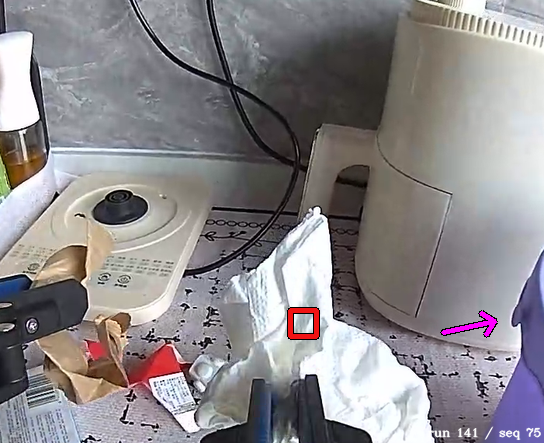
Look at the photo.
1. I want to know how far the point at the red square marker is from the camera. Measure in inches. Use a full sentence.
The depth at the point at the red square marker is 5.5 inches.
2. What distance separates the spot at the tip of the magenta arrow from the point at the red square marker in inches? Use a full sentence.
The direct distance between the spot at the tip of the magenta arrow and the point at the red square marker works out to 10.5 inches.
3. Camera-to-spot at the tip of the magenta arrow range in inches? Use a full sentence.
The spot at the tip of the magenta arrow has a depth from the camera of 13.5 inches.
